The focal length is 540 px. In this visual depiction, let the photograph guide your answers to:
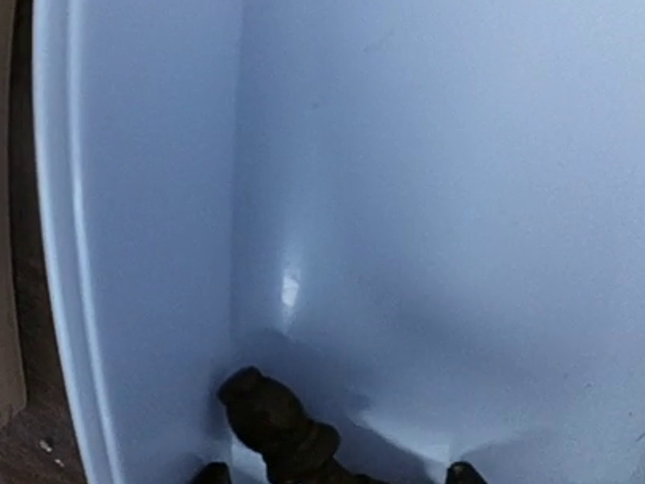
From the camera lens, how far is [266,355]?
0.303ft

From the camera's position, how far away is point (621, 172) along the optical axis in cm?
6.7

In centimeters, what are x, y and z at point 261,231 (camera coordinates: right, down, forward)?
(-0.9, -0.2, 8.4)

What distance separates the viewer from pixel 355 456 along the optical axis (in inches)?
3.75

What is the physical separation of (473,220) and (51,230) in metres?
0.06

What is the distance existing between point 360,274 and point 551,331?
3.1cm

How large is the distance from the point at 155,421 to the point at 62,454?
8.7 centimetres

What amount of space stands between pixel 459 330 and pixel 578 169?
30mm

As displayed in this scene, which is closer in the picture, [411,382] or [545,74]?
[545,74]

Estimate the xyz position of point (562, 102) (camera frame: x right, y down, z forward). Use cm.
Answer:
(3.2, -1.8, 6.6)

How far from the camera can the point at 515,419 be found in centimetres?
8.5

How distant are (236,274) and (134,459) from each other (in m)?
0.04

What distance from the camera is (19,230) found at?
10.3cm

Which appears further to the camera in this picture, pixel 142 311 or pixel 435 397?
pixel 435 397

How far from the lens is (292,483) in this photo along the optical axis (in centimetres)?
8.4

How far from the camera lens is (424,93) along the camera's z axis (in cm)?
7.0

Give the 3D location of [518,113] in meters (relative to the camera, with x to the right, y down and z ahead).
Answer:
(0.026, -0.017, 0.068)

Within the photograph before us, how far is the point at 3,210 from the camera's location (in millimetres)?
99

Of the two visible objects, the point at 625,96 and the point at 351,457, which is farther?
the point at 351,457

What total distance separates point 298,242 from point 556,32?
4.8 centimetres

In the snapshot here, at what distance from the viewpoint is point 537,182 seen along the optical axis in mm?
70
